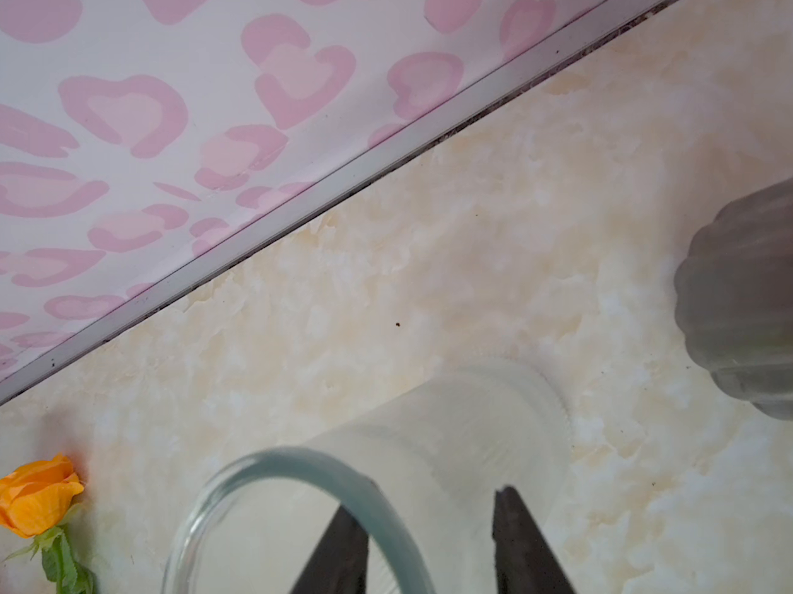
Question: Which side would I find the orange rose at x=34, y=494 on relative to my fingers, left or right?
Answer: left

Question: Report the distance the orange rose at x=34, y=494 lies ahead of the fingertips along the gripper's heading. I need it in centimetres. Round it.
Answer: Around 18 cm forward.

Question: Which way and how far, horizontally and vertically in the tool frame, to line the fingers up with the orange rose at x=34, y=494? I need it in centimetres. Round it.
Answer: Move 32 cm left and 22 cm down.

